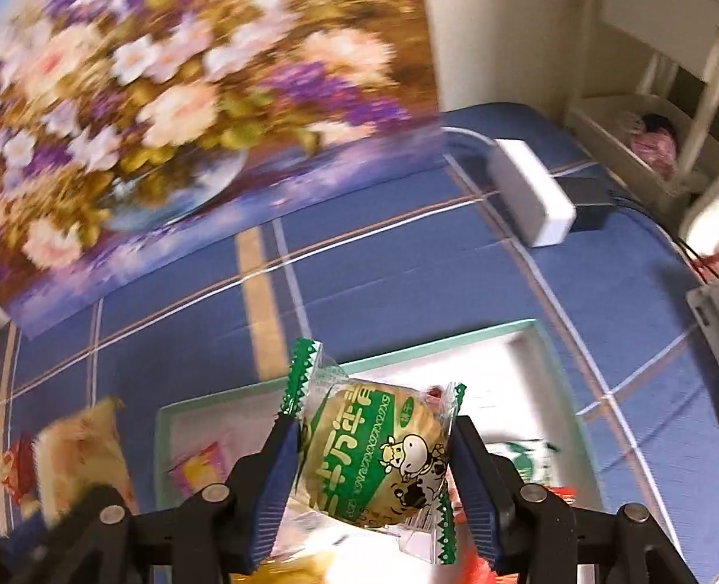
Depth reading at the surface at <521, 510>? No need to be exact. 7 centimeters
Find which of the surface at <60, 313> and the surface at <315, 39> lies farther from the camera. The surface at <60, 313>
how far is it the surface at <655, 351> to the surface at <521, 510>
No need to be exact. 27 centimeters
Estimate depth: the surface at <254, 170>. No need to be exact. 33 centimeters
please estimate depth for the surface at <496, 552>
No need to be exact. 6 centimeters
How far from the camera would you say the surface at <655, 351> is? No need to be exact. 23 centimeters
What depth does the camera see the surface at <441, 501> at? No need to be exact. 10 centimeters
